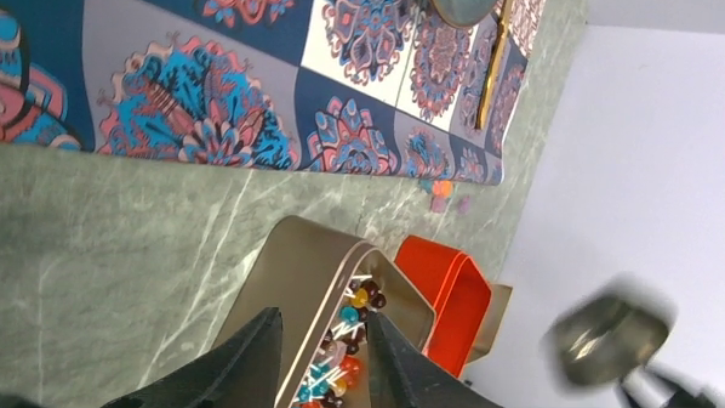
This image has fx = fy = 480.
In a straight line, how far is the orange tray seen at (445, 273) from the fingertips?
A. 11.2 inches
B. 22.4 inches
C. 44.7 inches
A. 11.2 inches
